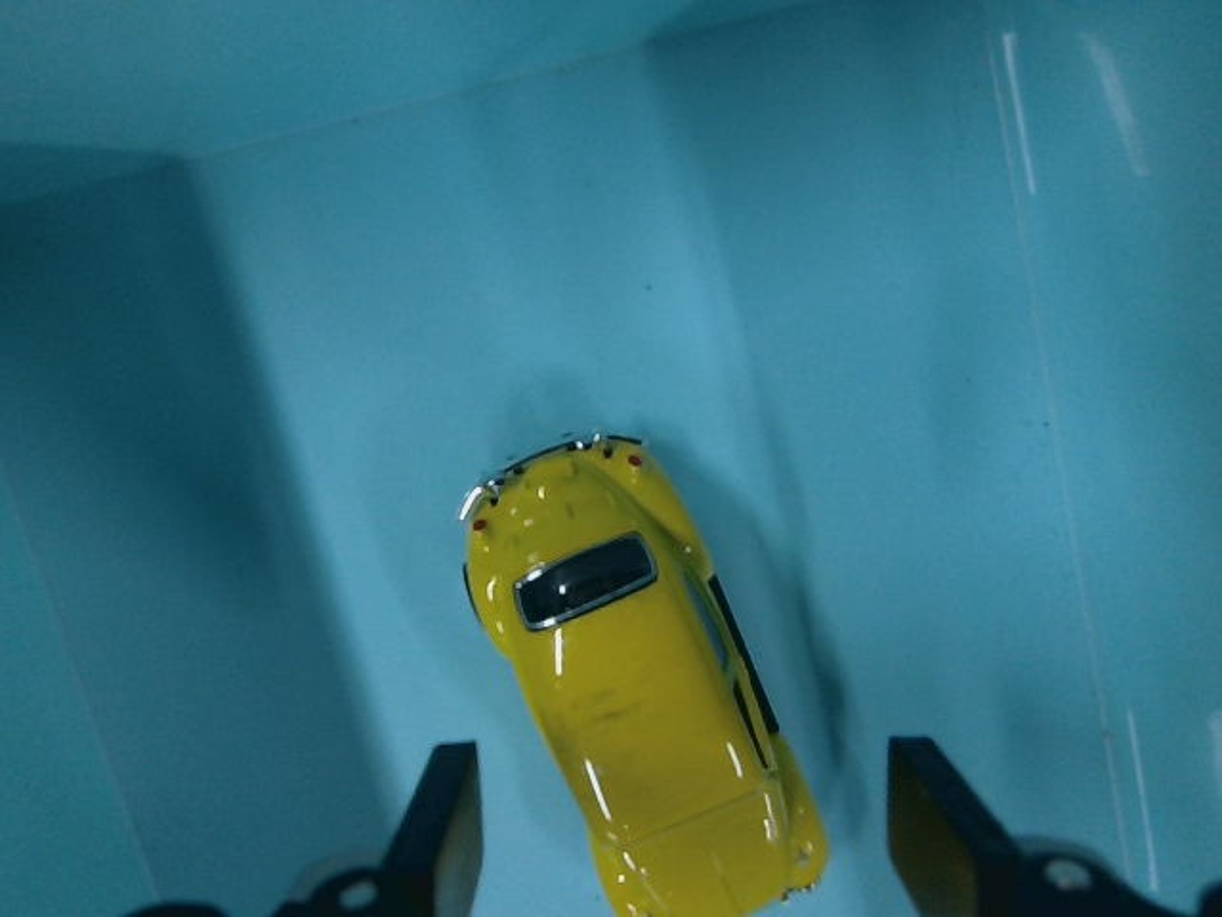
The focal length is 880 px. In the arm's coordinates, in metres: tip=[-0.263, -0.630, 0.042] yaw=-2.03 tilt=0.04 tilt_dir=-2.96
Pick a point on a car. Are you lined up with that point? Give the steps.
Car: pixel (596, 591)
Going straight down, the gripper lands at: (680, 777)
Error right in the picture ≈ -0.015 m
Error up in the picture ≈ 0.035 m
Picture right, in the arm's axes = (cos(yaw), sin(yaw)) = (cos(-2.03), sin(-2.03)) = (-0.443, -0.896)
Picture up, in the arm's axes = (-sin(yaw), cos(yaw)) = (0.896, -0.443)
Move = error right * picture right + error up * picture up = -0.015 * (-0.443, -0.896) + 0.035 * (0.896, -0.443) = (0.038, -0.002) m
Target = tip + move = (-0.263, -0.630) + (0.038, -0.002) = (-0.225, -0.632) m
Length of the move = sqrt(0.038^2 + (-0.002)^2) = 0.038 m
Lined up (within 0.02 m)? 0.038 >= 0.02, so no
